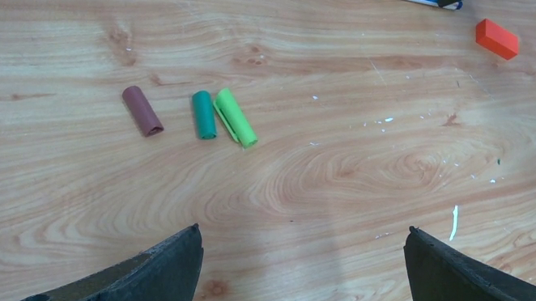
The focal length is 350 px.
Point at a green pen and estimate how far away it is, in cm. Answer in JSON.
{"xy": [228, 110], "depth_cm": 23.6}
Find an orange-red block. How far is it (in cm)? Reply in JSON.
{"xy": [495, 37], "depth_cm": 37.5}
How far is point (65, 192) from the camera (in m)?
0.196
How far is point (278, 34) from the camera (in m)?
0.279
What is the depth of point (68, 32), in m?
0.216
